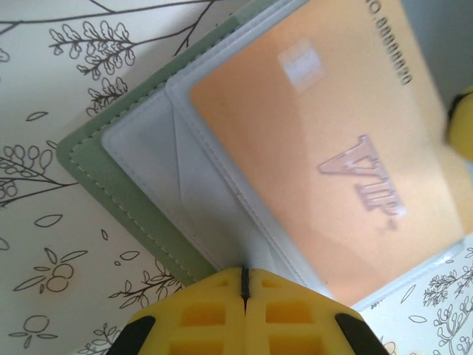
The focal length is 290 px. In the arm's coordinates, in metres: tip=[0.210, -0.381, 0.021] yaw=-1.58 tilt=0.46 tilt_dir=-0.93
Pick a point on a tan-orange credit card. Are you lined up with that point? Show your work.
Tan-orange credit card: pixel (326, 111)
Where the gripper would land: (237, 273)
Offset right in the image ≈ 0.017 m
Offset up in the image ≈ 0.054 m
Image right, in the arm's axes = (cos(yaw), sin(yaw)) = (cos(-1.58), sin(-1.58)) = (-0.009, -1.000)
Image up, in the arm's axes = (-sin(yaw), cos(yaw)) = (1.000, -0.009)
Move = offset right · image right + offset up · image up = 0.017 · (-0.009, -1.000) + 0.054 · (1.000, -0.009) = (0.054, -0.017) m
New position = tip + move = (0.210, -0.381) + (0.054, -0.017) = (0.264, -0.398) m
Length of the move = √(0.054² + (-0.017)²) = 0.057 m
Lined up (within 0.02 m)? 0.057 ≥ 0.02, so no
